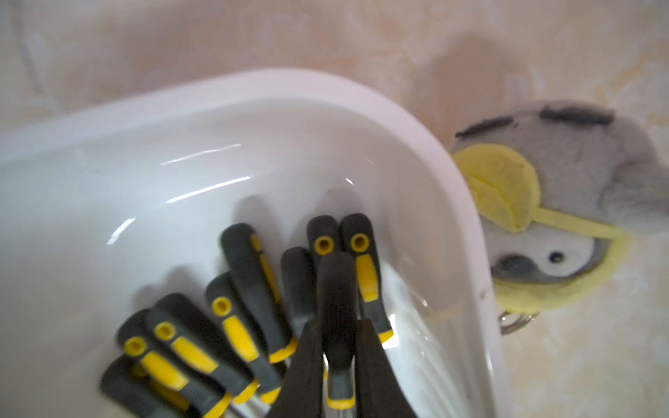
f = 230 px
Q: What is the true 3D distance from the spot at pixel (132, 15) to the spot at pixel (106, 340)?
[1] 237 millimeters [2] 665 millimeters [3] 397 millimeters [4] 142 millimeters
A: 4
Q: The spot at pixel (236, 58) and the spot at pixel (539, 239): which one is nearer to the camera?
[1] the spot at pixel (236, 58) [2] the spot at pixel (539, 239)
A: 2
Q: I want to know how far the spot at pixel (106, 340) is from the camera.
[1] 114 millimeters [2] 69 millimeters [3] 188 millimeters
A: 1
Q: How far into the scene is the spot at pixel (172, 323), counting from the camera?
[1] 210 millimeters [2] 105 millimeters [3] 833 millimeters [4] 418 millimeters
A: 2
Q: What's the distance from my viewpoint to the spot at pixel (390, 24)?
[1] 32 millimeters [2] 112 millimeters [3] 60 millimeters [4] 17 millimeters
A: 2
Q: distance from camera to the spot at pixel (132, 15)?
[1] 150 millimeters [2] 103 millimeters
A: 2
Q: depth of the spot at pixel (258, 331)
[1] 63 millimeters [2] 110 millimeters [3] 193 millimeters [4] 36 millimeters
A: 2
